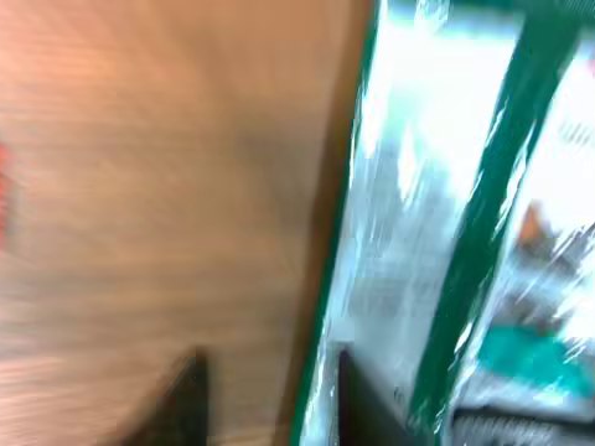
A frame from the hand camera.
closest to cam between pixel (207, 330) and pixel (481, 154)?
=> pixel (207, 330)
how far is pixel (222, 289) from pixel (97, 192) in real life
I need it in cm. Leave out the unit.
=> 5.4
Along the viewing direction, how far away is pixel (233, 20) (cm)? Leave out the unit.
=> 12.9
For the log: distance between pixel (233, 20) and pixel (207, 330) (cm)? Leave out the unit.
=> 10.7
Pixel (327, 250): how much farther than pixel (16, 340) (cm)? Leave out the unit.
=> 3.7
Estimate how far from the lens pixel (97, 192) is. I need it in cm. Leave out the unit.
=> 12.3
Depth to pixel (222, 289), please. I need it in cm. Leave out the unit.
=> 14.6
